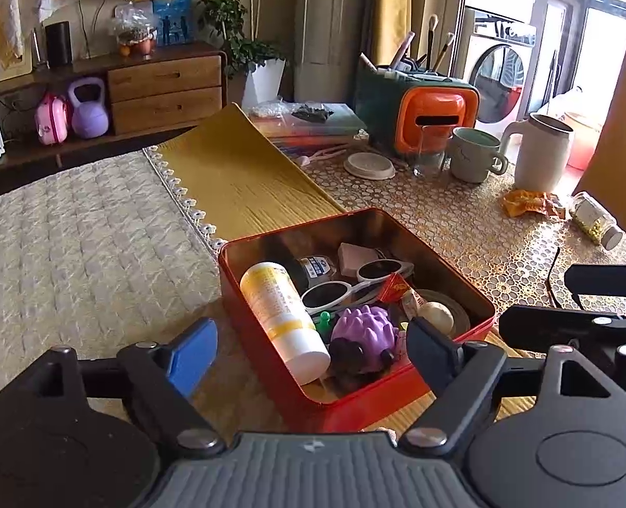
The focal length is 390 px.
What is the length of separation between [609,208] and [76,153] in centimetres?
196.4

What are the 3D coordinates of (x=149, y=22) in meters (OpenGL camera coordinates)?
(-0.721, 1.007, -1.382)

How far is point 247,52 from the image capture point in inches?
60.83

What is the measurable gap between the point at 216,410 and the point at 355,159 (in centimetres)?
46.5

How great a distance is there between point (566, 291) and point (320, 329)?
32.0 centimetres

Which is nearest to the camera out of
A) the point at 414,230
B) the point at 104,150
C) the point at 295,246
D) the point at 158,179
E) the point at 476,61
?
the point at 295,246

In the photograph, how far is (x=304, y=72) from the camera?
1732 millimetres

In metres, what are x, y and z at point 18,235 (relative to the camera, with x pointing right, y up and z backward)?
(-0.399, 0.019, -0.418)

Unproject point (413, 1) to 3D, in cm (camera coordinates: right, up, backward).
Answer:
(44.7, 110.6, -141.5)

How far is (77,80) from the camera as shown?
1.317 meters

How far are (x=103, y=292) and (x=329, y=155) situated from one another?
432 millimetres

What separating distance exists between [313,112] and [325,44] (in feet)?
3.983

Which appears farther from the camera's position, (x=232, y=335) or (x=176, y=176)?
(x=176, y=176)

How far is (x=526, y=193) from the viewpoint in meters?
0.564

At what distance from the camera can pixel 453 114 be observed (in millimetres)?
625

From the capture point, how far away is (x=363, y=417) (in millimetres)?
257

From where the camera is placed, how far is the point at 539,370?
79 mm

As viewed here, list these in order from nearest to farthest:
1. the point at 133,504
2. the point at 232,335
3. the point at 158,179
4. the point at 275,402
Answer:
the point at 133,504, the point at 275,402, the point at 232,335, the point at 158,179

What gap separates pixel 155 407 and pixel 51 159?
6.045ft

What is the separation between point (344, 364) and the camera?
0.287 m

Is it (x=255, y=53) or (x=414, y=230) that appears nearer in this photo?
(x=414, y=230)

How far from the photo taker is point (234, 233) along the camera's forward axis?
1.508 feet
